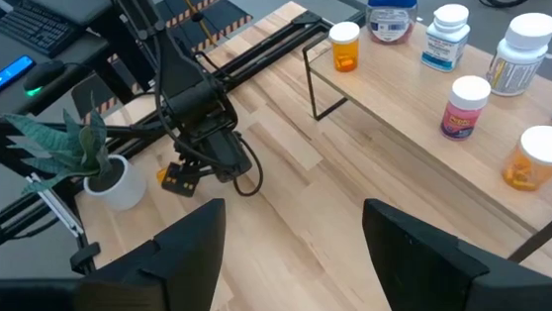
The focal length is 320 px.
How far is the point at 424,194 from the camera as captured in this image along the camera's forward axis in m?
0.542

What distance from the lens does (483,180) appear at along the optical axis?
1.259 ft

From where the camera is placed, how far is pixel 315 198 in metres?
0.580

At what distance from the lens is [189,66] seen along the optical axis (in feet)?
1.355

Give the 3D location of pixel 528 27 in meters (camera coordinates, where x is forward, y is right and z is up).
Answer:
(0.365, 0.283, 0.144)

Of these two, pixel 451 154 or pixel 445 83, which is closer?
pixel 451 154

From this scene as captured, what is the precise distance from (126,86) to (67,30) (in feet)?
1.922

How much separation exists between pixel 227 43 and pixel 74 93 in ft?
6.697

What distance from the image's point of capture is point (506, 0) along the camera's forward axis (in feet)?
6.214

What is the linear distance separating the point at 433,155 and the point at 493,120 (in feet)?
0.312

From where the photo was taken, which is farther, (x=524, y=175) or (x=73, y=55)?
(x=73, y=55)

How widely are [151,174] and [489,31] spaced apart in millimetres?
1986

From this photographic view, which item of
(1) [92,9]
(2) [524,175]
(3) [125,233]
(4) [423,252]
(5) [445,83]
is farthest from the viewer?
(1) [92,9]

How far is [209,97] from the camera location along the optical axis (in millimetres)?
423

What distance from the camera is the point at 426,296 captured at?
0.073 m

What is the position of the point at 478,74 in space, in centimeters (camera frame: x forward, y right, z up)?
(47.2, 29.4, 11.7)

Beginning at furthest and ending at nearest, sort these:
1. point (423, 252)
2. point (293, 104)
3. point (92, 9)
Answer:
point (92, 9) > point (293, 104) > point (423, 252)

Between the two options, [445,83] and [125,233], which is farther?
[125,233]

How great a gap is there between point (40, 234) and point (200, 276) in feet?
2.803

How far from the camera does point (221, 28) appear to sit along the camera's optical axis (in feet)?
7.966

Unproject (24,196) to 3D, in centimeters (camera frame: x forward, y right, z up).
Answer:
(70.8, -57.4, -9.4)

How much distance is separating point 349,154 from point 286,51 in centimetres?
35.5

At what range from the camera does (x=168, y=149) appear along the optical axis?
723 millimetres
